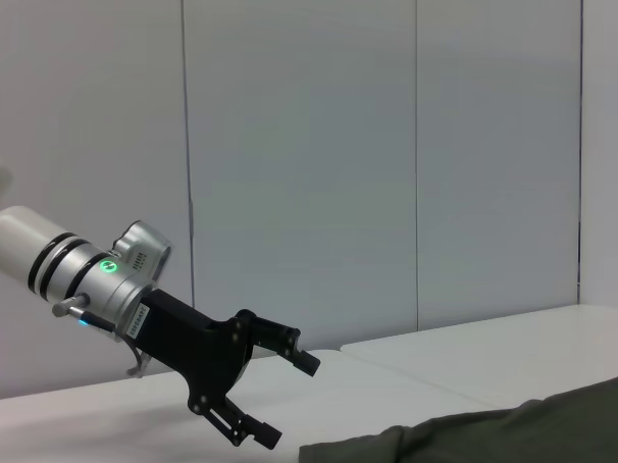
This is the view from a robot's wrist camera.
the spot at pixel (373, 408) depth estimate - 676 mm
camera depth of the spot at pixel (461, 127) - 1097 mm
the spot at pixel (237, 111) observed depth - 888 mm
